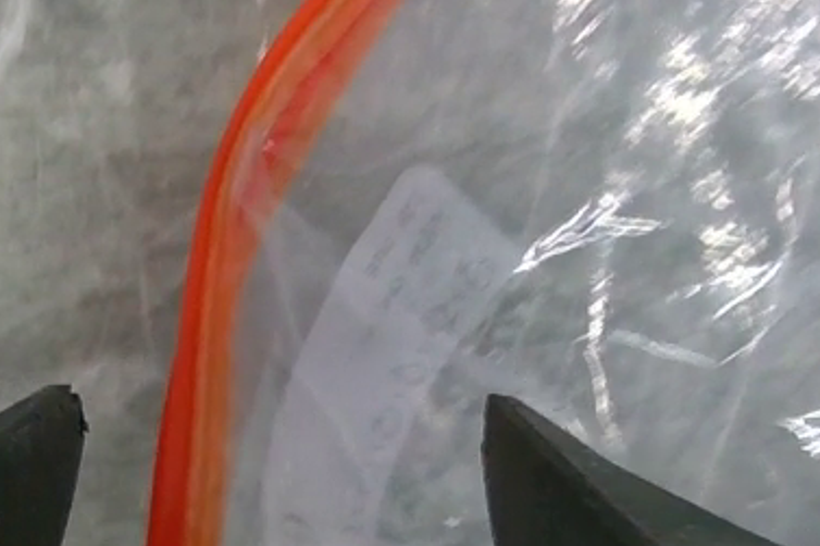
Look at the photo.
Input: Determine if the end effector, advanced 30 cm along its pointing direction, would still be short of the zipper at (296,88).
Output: no
